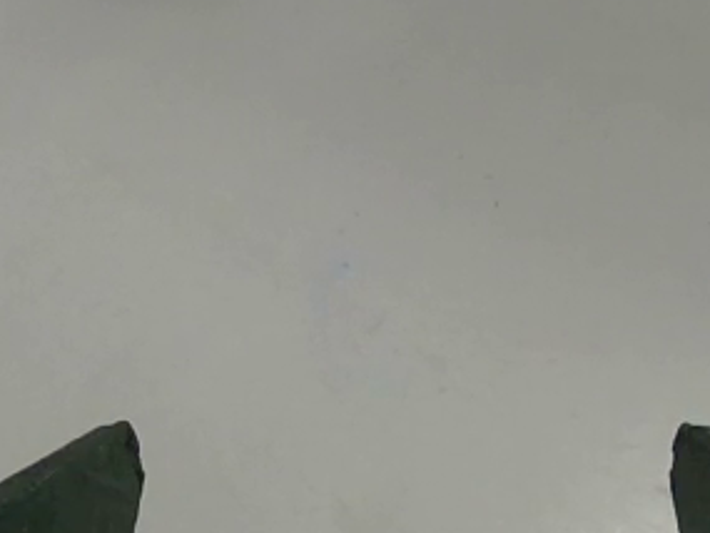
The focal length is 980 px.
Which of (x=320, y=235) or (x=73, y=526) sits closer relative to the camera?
(x=73, y=526)

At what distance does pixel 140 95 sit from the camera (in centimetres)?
53.6

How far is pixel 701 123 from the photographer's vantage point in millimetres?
471

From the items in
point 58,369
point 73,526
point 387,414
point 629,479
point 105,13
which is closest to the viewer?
point 73,526

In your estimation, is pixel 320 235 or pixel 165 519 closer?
pixel 165 519

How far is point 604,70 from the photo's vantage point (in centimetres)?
49.6

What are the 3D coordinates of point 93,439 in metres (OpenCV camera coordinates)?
(-0.036, 0.024, 0.138)

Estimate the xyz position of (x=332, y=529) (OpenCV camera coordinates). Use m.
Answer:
(-0.009, 0.109, 0.399)

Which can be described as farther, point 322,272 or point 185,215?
point 185,215

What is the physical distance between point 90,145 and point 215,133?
6.7cm

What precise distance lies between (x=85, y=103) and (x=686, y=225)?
31.8 centimetres

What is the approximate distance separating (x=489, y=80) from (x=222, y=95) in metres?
0.14

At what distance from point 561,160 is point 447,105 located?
0.07m

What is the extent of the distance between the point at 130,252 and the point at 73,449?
0.36m

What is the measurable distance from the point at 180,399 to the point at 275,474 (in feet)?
0.19

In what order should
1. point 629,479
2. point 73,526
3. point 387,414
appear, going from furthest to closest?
point 387,414 → point 629,479 → point 73,526

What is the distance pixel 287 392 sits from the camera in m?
0.43

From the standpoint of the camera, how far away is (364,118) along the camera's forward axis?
50.5 cm

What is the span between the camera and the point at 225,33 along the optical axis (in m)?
0.55

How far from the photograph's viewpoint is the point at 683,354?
0.41 meters

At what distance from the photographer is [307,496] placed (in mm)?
409

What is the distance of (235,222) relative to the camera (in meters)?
0.48

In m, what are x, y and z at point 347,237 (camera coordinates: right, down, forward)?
(-0.003, -0.013, 0.471)
